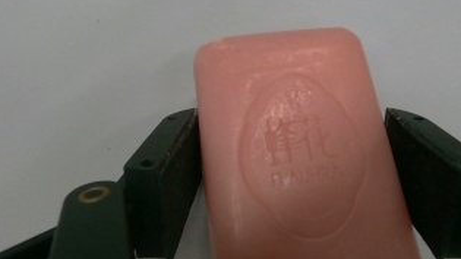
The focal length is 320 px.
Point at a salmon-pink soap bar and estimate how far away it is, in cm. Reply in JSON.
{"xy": [312, 230], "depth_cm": 7.5}
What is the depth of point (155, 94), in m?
0.115
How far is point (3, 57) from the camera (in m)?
0.117
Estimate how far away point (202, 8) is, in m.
0.127
